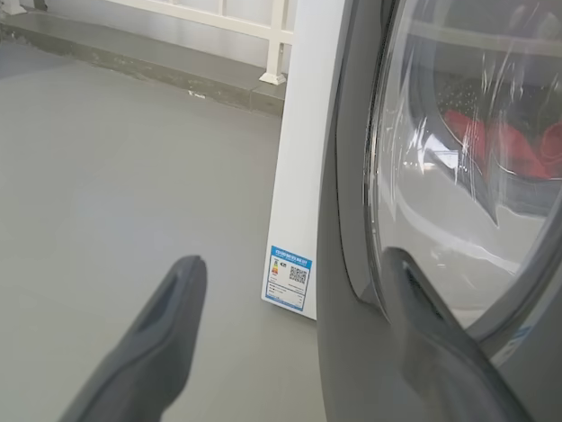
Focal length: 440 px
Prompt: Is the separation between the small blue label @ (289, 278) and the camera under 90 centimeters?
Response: Yes.

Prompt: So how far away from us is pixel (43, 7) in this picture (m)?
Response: 1.432 meters.

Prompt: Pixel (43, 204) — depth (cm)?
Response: 82.7 centimeters.

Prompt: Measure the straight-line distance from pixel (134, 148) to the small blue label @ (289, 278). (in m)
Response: 0.581 meters.

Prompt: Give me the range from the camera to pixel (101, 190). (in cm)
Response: 88.3 centimeters.

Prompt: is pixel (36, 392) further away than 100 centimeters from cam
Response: No.

